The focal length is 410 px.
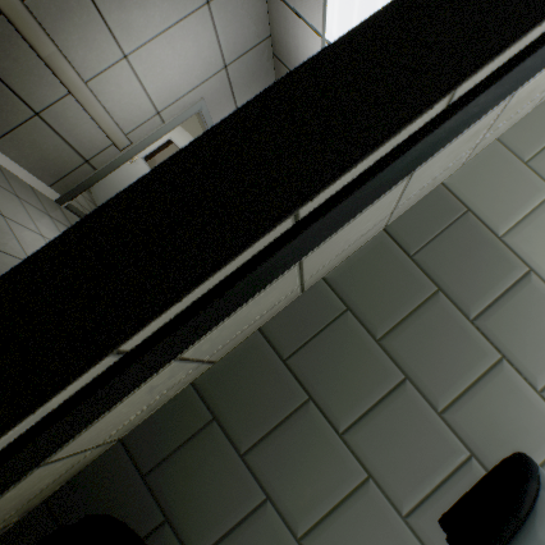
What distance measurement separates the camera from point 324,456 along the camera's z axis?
1.16m

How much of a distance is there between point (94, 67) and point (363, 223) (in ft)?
12.6

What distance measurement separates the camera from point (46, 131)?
159 inches

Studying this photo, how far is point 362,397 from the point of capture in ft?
3.87

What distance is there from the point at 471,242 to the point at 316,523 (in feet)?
2.99

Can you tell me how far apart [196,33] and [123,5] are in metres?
0.90

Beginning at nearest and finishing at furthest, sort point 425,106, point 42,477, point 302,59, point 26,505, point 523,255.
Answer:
point 425,106, point 42,477, point 26,505, point 523,255, point 302,59

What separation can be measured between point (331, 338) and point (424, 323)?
0.27 m

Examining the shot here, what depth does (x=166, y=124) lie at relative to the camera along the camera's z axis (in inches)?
197

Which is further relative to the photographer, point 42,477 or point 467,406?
point 467,406

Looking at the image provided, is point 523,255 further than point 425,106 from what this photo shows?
Yes

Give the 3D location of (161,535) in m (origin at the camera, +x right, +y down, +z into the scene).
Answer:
(-0.29, 0.70, 1.15)

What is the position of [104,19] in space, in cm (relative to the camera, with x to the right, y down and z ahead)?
(-148, -223, 348)

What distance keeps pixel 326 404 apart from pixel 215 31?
4.43 metres

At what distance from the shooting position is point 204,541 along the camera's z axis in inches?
44.7

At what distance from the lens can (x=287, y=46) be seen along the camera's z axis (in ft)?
15.5

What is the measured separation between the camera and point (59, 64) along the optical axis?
3.50 m

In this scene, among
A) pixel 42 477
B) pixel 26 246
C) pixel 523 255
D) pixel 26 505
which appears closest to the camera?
pixel 42 477

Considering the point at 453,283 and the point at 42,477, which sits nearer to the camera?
the point at 42,477

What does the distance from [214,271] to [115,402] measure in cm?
33

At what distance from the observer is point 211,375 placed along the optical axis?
1231 mm

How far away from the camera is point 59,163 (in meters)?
4.47

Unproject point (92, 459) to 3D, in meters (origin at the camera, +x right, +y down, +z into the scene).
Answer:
(-0.50, 0.52, 1.19)
